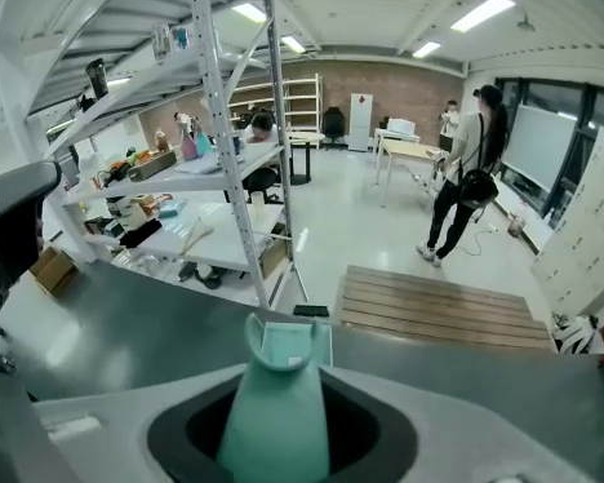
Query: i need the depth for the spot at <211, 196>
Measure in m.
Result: 2.80m.
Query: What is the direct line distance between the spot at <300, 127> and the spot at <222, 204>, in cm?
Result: 467cm.
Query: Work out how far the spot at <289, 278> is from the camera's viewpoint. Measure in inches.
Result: 63in.
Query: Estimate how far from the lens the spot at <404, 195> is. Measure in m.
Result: 2.94m.
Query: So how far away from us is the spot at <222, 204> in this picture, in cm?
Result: 140cm.
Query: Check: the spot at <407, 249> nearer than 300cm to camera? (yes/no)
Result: Yes.
